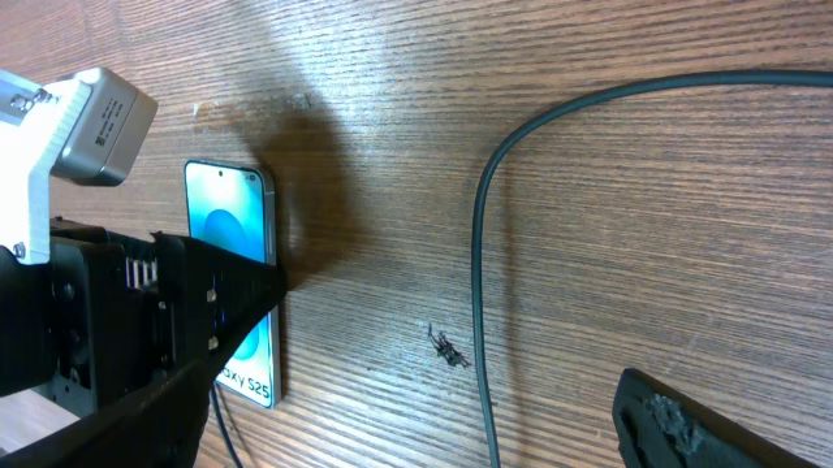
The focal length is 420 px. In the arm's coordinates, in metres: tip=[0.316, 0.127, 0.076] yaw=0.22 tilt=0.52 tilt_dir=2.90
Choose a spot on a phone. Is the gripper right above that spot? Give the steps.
Phone: pixel (229, 190)
Spot straight below the gripper: (511, 279)
Error right in the image ≈ -0.150 m
Error up in the image ≈ 0.029 m
Image right, in the arm's axes = (cos(yaw), sin(yaw)) = (cos(0.22), sin(0.22)) = (0.976, 0.218)
Image up, in the arm's axes = (-sin(yaw), cos(yaw)) = (-0.218, 0.976)
Move = error right · image right + error up · image up = -0.150 · (0.976, 0.218) + 0.029 · (-0.218, 0.976) = (-0.153, -0.004) m
Target = tip + move = (0.316, 0.127) + (-0.153, -0.004) = (0.163, 0.123) m
Length of the move = √((-0.153)² + (-0.004)²) = 0.153 m
Lined up (within 0.02 m)? 0.153 ≥ 0.02, so no
